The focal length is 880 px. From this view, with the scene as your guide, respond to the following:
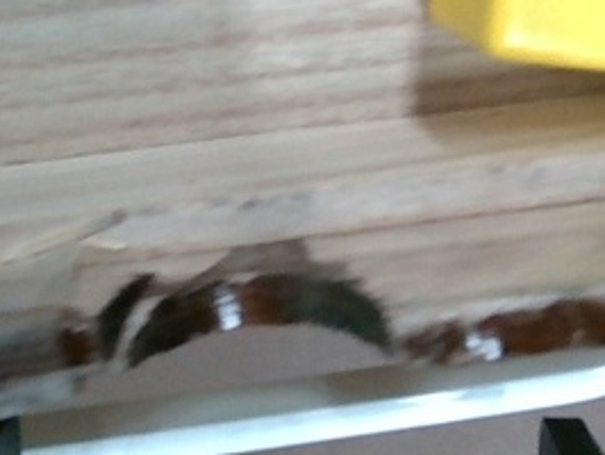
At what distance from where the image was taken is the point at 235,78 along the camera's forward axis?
0.177 meters

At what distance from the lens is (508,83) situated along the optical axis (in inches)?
7.16

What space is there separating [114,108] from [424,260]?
0.075m

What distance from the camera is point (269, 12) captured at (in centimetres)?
17.4

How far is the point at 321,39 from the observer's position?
17.6cm

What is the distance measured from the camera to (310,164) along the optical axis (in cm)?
16.1

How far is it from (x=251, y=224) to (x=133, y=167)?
34 mm

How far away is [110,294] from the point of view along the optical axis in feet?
0.430

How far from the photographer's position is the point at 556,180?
0.149m

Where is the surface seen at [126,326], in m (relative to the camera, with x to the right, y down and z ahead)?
(-0.025, 0.014, 0.128)

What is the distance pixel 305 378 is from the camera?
0.178 metres

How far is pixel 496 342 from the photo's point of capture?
0.405ft

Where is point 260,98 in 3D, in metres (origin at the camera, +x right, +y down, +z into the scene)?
(-0.009, -0.026, 0.179)

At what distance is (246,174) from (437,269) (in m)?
0.043

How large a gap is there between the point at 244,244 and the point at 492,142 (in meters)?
0.051

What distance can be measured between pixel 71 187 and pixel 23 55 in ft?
0.100

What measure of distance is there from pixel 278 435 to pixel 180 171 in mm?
54

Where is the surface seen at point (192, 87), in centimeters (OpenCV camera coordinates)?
(-2.2, -2.9, 17.8)
